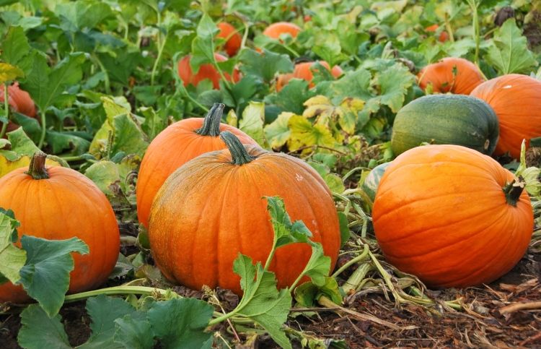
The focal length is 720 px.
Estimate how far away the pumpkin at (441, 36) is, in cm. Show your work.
Endpoints: (429, 26), (448, 40)
Actual span ~ 23.0 cm
Span in pixels = sqrt((448 - 429)**2 + (40 - 26)**2) = 24 px
Distance = focal length * actual span / span in pixels = 720 * 23.0 / 24 = 690.0 cm
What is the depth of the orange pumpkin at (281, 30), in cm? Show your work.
Endpoints: (262, 32), (300, 29)
Actual span ~ 39.5 cm
Span in pixels = sqrt((300 - 262)**2 + (32 - 29)**2) = 38 px
Distance = focal length * actual span / span in pixels = 720 * 39.5 / 38 = 748.4 cm
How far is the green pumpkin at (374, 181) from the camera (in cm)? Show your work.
Endpoints: (388, 162), (371, 201)
Actual span ~ 20.0 cm
Span in pixels = sqrt((388 - 371)**2 + (201 - 162)**2) = 43 px
Distance = focal length * actual span / span in pixels = 720 * 20.0 / 43 = 334.9 cm
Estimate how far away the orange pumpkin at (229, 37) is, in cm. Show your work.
Endpoints: (220, 22), (235, 54)
Actual span ~ 37.0 cm
Span in pixels = sqrt((235 - 220)**2 + (54 - 22)**2) = 35 px
Distance = focal length * actual span / span in pixels = 720 * 37.0 / 35 = 761.1 cm
